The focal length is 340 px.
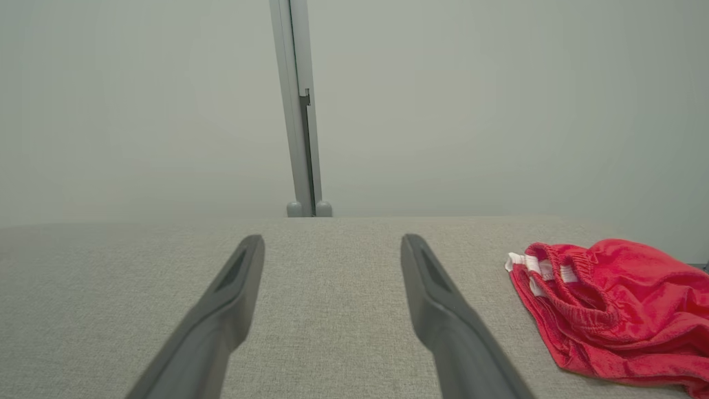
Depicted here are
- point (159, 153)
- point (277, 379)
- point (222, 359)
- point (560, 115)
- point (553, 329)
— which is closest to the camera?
point (222, 359)

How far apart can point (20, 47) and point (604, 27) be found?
118.7 cm

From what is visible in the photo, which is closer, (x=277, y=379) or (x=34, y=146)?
(x=277, y=379)

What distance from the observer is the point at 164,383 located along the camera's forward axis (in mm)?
56

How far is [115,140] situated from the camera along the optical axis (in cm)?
77.0

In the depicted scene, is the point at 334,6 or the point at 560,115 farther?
the point at 560,115

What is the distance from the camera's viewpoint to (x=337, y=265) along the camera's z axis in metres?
0.376

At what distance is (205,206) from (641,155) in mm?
992

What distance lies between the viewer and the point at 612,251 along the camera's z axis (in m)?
0.325

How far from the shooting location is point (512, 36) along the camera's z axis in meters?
0.660

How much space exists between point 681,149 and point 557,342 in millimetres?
716

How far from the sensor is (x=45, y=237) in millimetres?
469

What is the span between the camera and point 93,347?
271mm

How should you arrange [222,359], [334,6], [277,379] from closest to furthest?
1. [222,359]
2. [277,379]
3. [334,6]

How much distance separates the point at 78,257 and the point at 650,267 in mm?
621

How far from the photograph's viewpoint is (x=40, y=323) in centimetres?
29.5

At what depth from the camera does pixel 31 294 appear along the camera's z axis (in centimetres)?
33.6

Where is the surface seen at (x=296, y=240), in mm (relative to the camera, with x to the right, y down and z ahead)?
(-77, 53, 432)

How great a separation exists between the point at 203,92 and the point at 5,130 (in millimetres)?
542

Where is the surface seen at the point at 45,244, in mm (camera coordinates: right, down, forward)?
(-448, 65, 445)

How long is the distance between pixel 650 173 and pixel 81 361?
1.011 meters

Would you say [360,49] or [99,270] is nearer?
[99,270]

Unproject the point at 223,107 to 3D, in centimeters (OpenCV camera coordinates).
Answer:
(-29.2, -20.4, 73.5)
